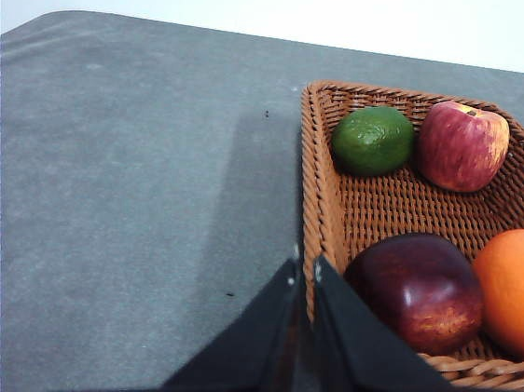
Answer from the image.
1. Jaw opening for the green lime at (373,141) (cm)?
7.0 centimetres.
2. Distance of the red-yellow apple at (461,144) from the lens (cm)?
33.0 centimetres.
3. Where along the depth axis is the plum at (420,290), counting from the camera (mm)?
193 millimetres.
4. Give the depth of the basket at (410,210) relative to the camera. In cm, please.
33.8 centimetres.
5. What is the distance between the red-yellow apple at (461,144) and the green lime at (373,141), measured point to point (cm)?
6.8 centimetres.
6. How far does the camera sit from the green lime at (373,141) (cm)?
33.5 centimetres.
